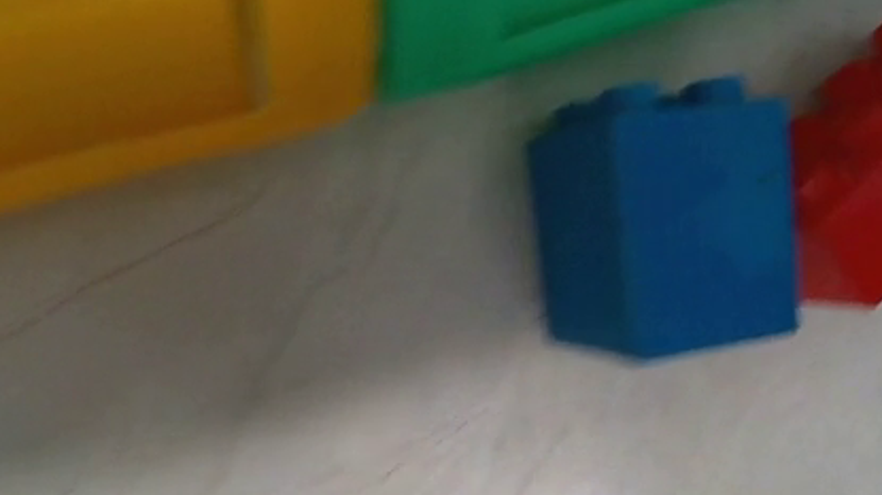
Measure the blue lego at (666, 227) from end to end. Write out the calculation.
Real span ≈ 4.2 cm
Opposite edges: (654, 86), (677, 352)
Span in pixels = √((677 - 654)² + (352 - 86)²) = 267 px
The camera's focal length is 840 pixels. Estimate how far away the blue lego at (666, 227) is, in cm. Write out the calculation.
Depth = focal length × real span / span in pixels = 840 × 4.2 / 267 = 13.2 cm
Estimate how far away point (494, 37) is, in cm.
11.0
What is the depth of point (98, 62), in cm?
9.3
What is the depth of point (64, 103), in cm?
9.5
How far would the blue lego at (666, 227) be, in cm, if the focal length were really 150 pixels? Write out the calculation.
Depth = focal length × real span / span in pixels = 150 × 4.2 / 267 = 2.4 cm
